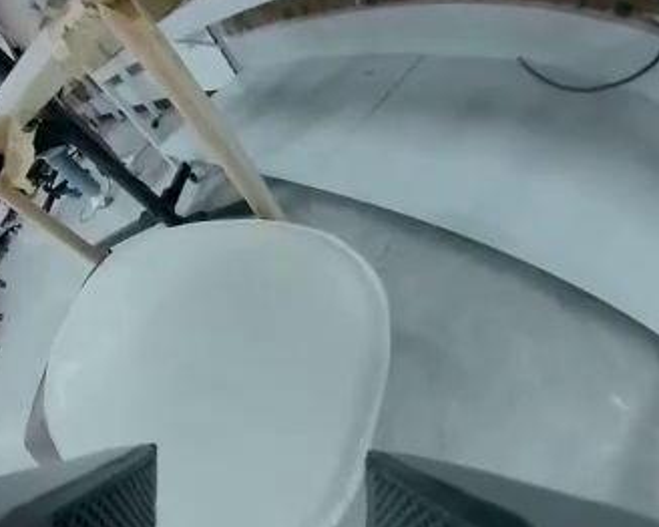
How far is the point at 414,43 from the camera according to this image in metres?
0.888

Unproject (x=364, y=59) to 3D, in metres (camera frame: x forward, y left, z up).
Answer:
(0.979, -0.142, 0.695)

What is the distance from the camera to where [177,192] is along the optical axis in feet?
3.689

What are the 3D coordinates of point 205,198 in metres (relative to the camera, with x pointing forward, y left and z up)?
(1.182, 0.499, 0.282)

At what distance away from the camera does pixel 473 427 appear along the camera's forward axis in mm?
499

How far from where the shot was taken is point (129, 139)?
2161 millimetres

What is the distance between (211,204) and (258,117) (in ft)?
1.240

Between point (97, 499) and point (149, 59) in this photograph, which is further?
point (149, 59)

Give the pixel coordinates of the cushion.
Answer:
[215, 371]

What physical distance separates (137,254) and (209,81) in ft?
5.622

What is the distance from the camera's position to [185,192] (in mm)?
1261

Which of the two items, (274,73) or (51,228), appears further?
(274,73)

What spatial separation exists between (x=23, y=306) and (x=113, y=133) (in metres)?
1.987

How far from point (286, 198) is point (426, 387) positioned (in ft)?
2.254

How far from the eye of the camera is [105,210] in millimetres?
1559

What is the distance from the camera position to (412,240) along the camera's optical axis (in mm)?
756

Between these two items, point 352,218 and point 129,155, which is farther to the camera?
point 129,155

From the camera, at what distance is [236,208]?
0.878 metres
